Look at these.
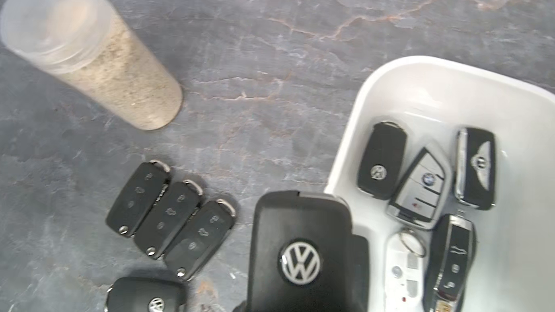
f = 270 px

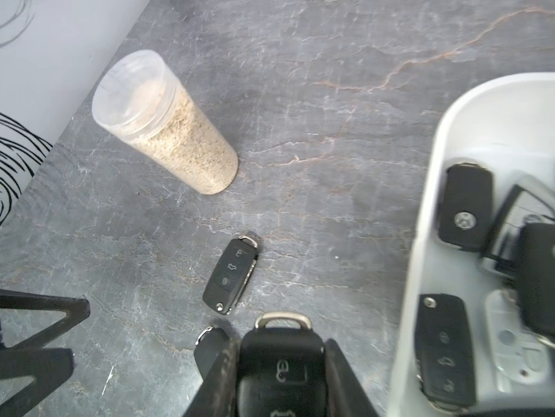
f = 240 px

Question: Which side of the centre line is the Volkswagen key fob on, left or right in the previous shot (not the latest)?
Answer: Right

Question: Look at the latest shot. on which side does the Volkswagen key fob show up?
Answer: Right

